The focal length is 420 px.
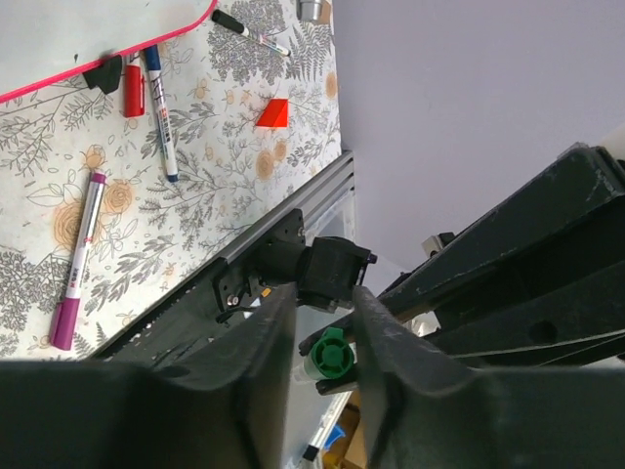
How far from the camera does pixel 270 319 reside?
105mm

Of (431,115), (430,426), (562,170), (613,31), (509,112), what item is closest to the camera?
(430,426)

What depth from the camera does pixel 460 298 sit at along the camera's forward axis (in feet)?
0.524

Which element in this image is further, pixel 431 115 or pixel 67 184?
pixel 431 115

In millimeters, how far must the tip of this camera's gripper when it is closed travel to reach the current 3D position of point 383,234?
717

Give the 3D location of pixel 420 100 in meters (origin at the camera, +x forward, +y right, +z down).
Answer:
(0.686, 0.178, -0.221)

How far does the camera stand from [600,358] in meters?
0.154

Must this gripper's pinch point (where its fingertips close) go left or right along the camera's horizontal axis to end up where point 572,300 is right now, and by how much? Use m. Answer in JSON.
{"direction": "right", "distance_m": 0.081}

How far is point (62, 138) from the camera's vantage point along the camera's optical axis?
31.4cm

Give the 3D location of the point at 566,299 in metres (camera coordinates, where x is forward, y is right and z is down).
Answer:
(0.132, 0.083, 0.021)

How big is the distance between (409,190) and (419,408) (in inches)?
29.76

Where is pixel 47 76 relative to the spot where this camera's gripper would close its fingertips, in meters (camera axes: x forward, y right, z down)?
(0.123, -0.172, -0.121)

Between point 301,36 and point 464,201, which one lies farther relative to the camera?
point 464,201

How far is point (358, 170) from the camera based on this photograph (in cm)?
80.6

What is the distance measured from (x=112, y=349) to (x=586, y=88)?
66.8 centimetres

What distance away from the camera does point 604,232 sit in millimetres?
138

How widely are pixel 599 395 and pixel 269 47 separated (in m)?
0.543

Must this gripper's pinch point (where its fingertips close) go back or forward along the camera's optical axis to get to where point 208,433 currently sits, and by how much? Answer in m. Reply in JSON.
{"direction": "back", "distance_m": 0.094}

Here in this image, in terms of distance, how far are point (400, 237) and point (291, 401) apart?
37.1 centimetres

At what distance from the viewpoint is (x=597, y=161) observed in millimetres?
135

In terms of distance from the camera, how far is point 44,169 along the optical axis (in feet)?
1.006

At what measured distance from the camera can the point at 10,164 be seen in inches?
11.29

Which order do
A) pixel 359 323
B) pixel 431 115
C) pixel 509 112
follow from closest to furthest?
1. pixel 359 323
2. pixel 509 112
3. pixel 431 115

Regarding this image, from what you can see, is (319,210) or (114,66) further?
(319,210)

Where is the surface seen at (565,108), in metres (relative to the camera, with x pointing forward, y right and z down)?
(0.592, 0.368, -0.182)

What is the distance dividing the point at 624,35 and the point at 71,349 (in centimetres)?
71.6

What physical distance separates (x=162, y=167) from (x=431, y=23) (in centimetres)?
46.2
